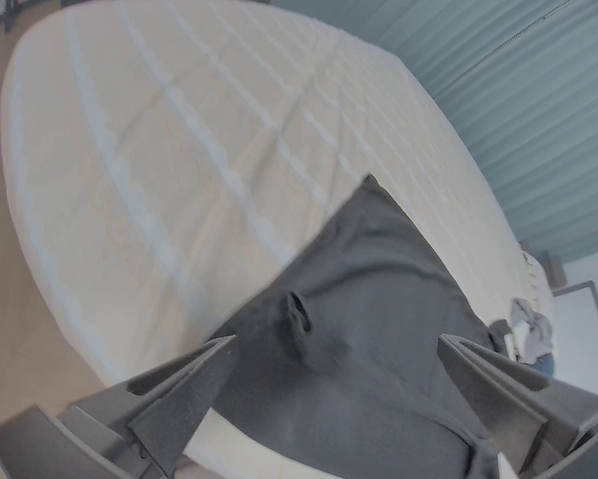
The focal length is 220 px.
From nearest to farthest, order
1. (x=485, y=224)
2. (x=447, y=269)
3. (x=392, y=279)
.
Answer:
(x=392, y=279)
(x=447, y=269)
(x=485, y=224)

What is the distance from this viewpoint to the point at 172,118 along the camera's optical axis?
16.9 cm

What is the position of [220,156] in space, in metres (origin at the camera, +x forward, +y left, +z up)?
(0.182, 0.070, 0.072)

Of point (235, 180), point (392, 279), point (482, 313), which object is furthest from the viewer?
point (482, 313)

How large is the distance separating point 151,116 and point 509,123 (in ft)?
5.600

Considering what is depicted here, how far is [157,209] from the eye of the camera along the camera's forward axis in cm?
14.2

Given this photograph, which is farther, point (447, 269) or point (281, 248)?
point (447, 269)

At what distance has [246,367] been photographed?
0.131 meters

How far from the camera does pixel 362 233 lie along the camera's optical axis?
22.4 centimetres

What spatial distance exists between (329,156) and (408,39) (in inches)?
59.74

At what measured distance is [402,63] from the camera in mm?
873

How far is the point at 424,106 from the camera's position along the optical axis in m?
0.681

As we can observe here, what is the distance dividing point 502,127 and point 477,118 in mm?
179

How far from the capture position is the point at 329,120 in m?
0.283

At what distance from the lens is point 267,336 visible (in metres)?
0.143

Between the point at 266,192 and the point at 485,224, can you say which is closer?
the point at 266,192

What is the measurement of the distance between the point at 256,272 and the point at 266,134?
0.464 ft

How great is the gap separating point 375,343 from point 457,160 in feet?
2.535

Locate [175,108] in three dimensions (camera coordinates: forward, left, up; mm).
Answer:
(173, 119, 118)

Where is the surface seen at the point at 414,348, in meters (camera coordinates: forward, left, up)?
(0.210, -0.127, -0.127)

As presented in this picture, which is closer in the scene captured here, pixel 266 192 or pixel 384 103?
pixel 266 192

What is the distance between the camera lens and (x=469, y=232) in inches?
17.21

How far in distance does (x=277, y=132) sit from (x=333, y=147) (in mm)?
79
